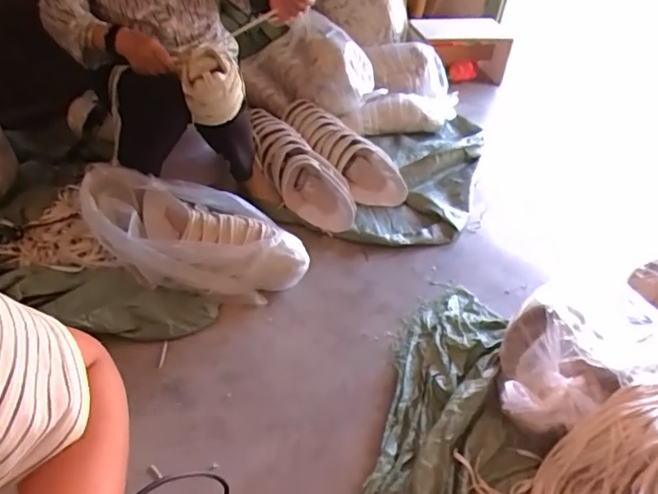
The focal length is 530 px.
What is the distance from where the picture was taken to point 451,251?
1.393 m

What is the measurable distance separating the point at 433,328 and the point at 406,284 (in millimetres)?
158

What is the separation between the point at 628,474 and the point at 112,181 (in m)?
1.125

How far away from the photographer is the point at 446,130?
5.827 feet

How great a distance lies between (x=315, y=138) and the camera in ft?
4.944

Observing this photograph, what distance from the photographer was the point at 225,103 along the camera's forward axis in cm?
108.4

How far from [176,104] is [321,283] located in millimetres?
526

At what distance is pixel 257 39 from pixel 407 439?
4.288ft

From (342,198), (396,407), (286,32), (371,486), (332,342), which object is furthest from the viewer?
(286,32)

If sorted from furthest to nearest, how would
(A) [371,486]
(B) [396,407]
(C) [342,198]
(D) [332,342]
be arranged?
(C) [342,198] > (D) [332,342] > (B) [396,407] > (A) [371,486]

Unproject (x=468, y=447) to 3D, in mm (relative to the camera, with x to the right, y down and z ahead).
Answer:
(257, 370, 975)

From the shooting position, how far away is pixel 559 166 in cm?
198.7

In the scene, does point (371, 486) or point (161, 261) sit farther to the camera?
point (161, 261)

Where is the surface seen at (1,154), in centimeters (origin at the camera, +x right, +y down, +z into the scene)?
(-77.0, -21.8, 124.3)

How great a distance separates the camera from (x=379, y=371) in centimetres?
110.9

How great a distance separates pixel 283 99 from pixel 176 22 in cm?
52.1

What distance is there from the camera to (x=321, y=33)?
1.521 m

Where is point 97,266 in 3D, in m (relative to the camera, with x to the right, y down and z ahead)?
(-0.501, 0.043, 1.146)

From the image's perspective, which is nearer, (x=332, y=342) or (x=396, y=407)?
(x=396, y=407)

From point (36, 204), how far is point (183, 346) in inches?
21.01

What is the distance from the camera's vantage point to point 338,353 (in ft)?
3.778

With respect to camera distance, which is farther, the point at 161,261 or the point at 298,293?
the point at 298,293

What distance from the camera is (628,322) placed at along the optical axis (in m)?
1.084
